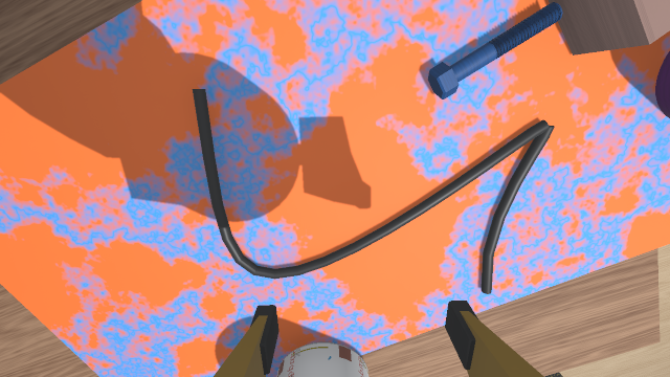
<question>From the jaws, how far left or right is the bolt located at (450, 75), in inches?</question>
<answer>Right by 1.9 inches.</answer>
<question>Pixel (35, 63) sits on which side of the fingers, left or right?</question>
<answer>Left.</answer>
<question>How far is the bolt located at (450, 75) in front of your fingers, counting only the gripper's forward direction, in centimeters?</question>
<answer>Approx. 6.2 centimeters.</answer>
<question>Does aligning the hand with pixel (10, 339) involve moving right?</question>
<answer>No.</answer>
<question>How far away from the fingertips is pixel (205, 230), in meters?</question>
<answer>Approx. 0.122 meters.</answer>
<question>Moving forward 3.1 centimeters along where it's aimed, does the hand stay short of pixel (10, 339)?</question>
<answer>Yes.</answer>
